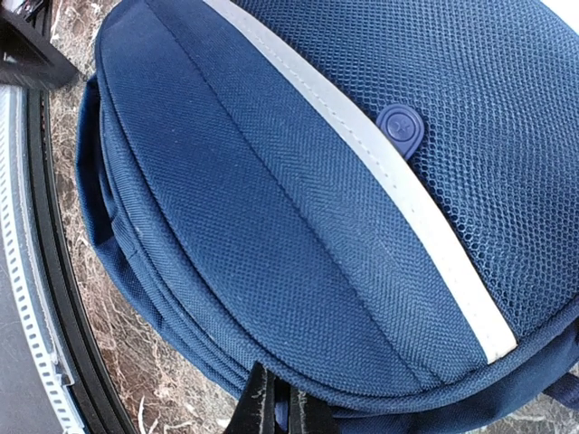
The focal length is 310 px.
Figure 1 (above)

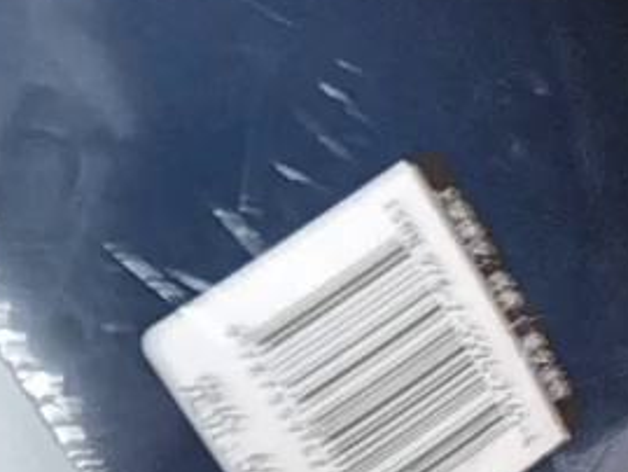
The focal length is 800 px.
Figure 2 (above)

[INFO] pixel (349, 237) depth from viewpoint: 8 cm
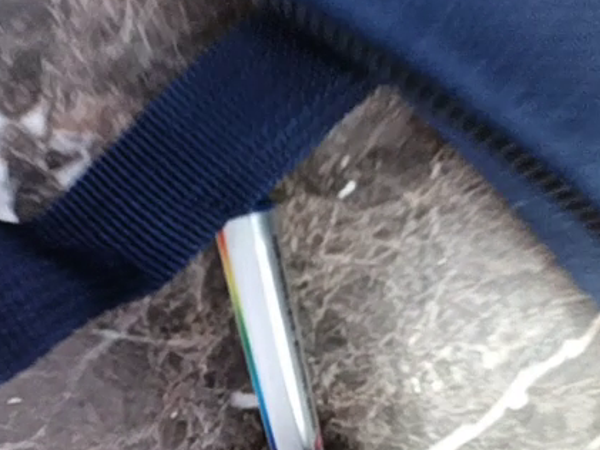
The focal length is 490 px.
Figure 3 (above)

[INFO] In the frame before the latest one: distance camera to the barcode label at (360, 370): 8 cm
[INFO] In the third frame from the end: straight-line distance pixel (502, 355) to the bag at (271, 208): 8 cm
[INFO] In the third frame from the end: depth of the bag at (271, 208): 9 cm
